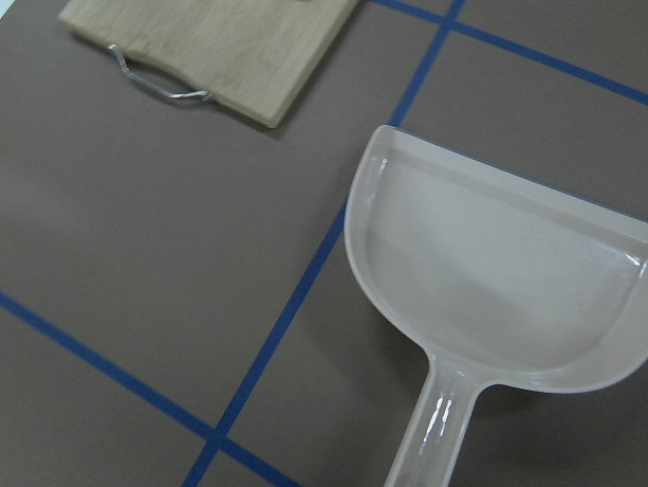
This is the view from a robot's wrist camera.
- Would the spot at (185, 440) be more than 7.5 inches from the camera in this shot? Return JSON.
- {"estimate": true}
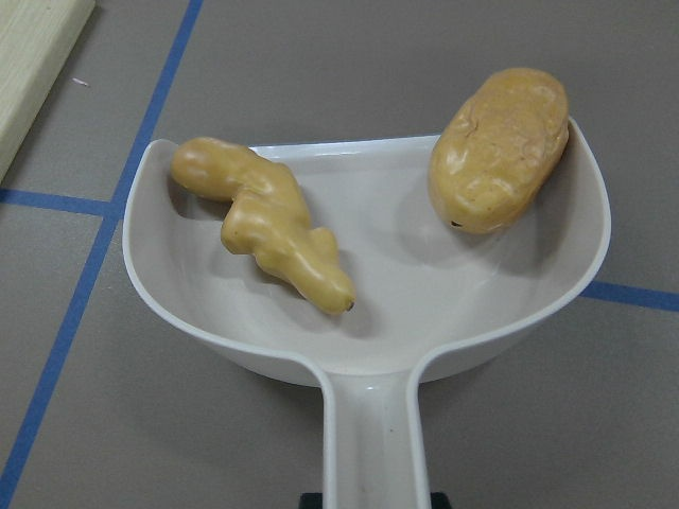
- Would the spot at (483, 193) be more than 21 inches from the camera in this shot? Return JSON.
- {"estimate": false}
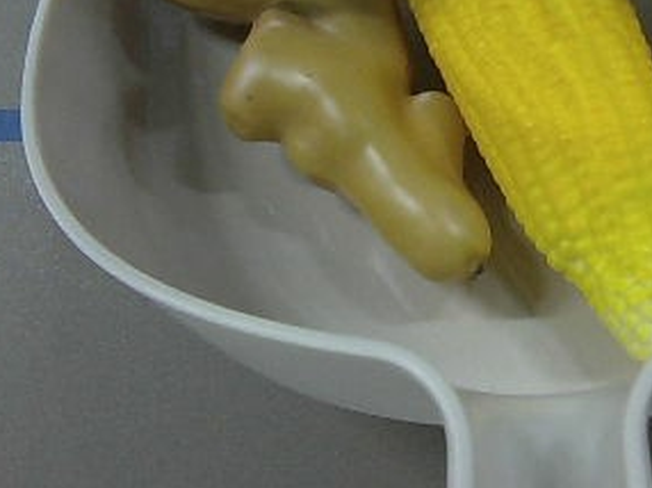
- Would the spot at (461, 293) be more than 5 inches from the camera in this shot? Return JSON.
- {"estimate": true}
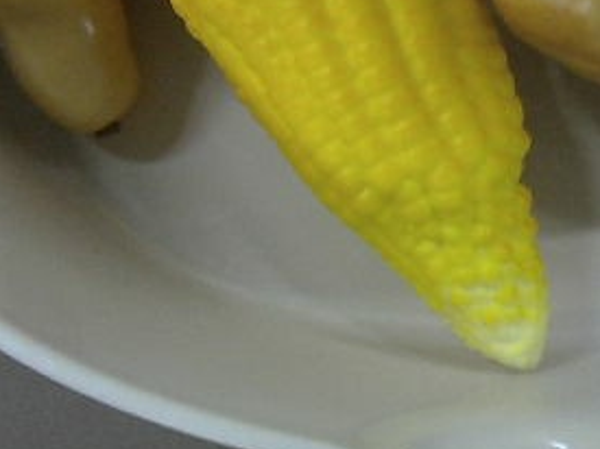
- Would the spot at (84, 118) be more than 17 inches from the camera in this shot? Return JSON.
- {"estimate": false}
